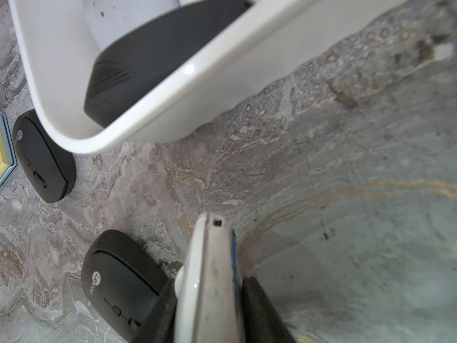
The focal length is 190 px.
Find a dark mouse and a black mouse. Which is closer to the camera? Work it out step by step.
Dark mouse: pixel (124, 280), depth: about 13.6 cm
Black mouse: pixel (48, 163), depth: about 18.2 cm
Depths: 13.6 < 18.2
Closer: dark mouse
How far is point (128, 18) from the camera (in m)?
0.104
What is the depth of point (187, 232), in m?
0.138
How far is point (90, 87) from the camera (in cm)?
8.4
